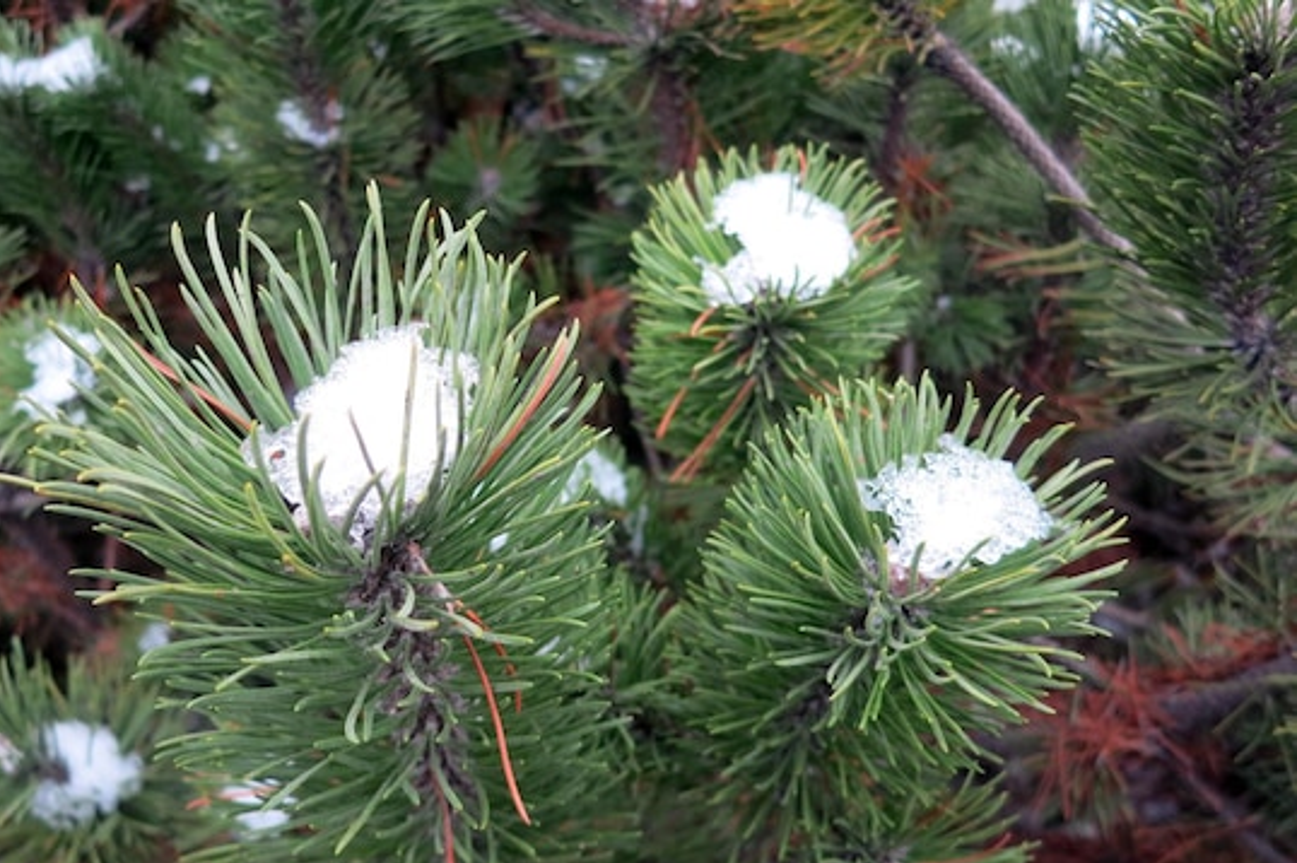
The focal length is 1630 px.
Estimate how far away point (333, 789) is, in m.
0.298
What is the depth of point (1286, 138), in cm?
31.7
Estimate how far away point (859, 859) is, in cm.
33.4
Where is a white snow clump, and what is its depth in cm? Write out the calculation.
Location: (370, 427)
Endpoints: (290, 502), (466, 353)
Size in the image = sqrt((466 - 290)^2 + (502 - 353)^2) = 231 px
Actual size: about 3.7 cm
Distance = focal length * actual size / size in the image = 1630 * 3.7 / 231 = 26.1 cm
